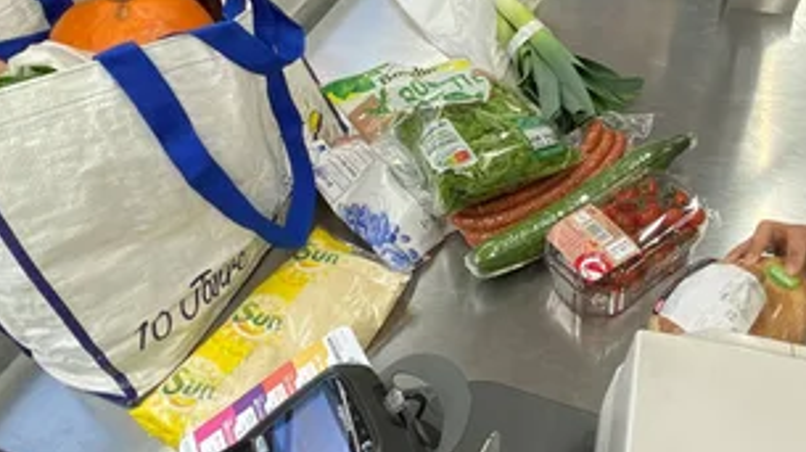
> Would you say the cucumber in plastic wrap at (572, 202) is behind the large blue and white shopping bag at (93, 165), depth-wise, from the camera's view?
Yes
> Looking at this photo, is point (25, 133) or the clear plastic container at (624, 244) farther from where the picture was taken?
The clear plastic container at (624, 244)
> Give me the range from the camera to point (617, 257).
89.1 centimeters
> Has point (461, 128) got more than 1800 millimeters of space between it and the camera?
No
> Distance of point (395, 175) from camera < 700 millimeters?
No
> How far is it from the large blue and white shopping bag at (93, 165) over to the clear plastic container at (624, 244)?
49.6 centimeters
